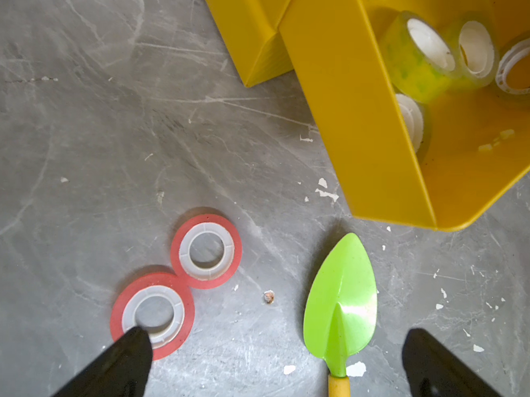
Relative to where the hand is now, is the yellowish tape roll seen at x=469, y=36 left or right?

right

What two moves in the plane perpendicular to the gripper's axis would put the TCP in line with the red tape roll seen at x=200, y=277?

left 5.4 cm; down 5.6 cm

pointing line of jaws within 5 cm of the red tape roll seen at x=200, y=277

no

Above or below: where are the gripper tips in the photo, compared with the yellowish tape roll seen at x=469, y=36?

below

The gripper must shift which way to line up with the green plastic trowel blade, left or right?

right

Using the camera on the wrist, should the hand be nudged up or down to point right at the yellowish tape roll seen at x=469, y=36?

up

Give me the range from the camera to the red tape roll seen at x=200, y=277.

approximately 20.0 cm

